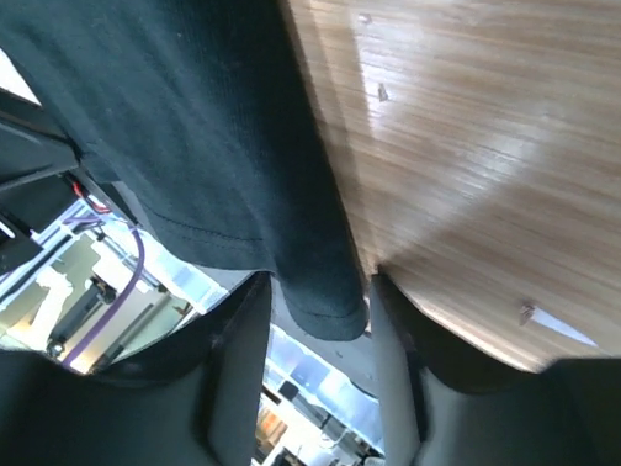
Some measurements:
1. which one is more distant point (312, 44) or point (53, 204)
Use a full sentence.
Given point (312, 44) and point (53, 204), the farther one from the lens is point (53, 204).
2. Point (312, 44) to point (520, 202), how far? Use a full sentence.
The straight-line distance between point (312, 44) and point (520, 202) is 1.8 inches.
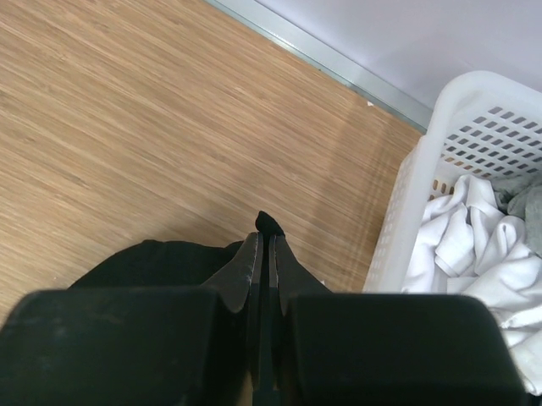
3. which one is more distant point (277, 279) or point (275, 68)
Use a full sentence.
Given point (277, 279) and point (275, 68), the farther one from the lens is point (275, 68).
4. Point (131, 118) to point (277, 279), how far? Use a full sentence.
The straight-line distance between point (131, 118) and point (277, 279) is 9.6 inches.
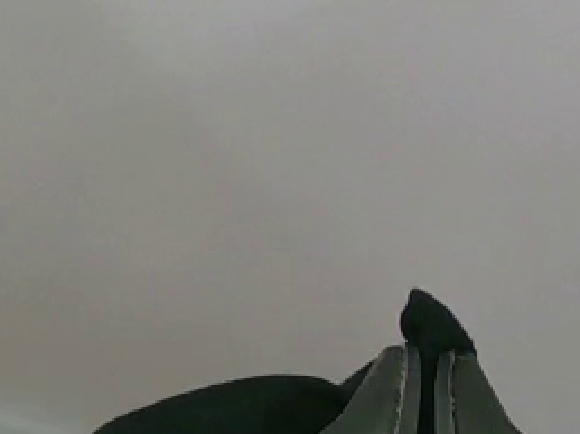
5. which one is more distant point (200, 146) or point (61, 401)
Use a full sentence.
Given point (200, 146) and point (61, 401), the farther one from the lens is point (61, 401).
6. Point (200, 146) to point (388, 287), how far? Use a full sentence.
The straight-line distance between point (200, 146) and point (388, 287) is 6.5 inches.
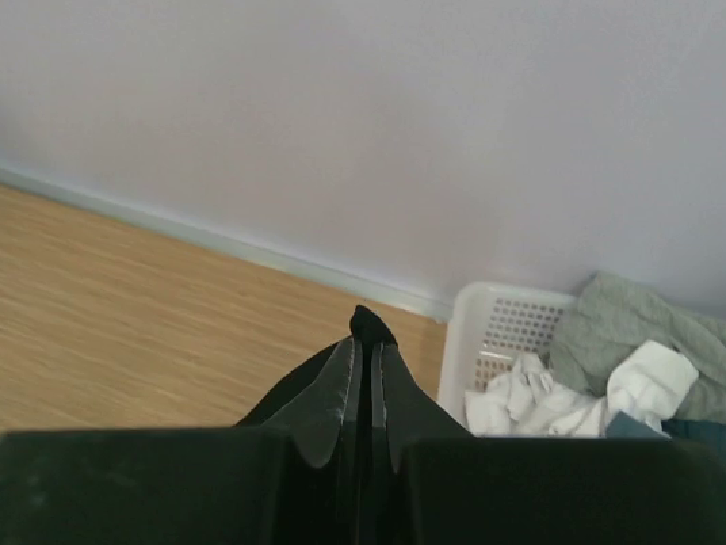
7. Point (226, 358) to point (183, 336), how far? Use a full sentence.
The straight-line distance between point (226, 358) and point (183, 336) is 2.6 inches.
